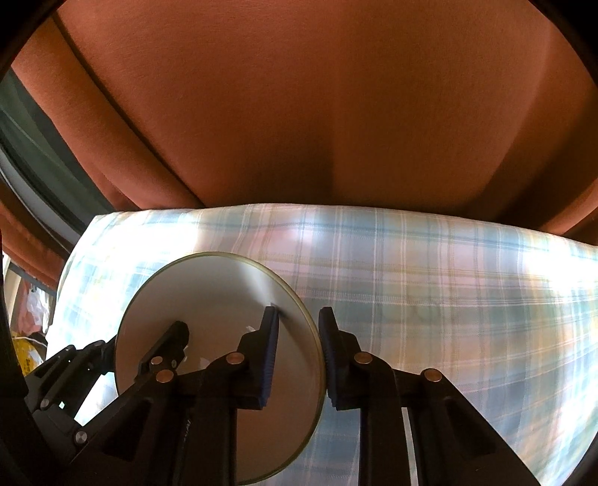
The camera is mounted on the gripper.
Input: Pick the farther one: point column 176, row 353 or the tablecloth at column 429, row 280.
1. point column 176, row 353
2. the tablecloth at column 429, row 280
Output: 2
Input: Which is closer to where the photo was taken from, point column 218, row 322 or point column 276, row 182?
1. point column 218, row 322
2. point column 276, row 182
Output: 1
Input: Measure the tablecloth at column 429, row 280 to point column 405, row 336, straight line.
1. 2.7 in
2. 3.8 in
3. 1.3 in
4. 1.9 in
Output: 4
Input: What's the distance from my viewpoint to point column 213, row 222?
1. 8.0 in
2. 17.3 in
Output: 1
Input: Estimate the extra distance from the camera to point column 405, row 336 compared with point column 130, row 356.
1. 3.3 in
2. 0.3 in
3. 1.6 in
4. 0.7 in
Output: 3
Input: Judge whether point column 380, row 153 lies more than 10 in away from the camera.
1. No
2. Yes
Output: 1
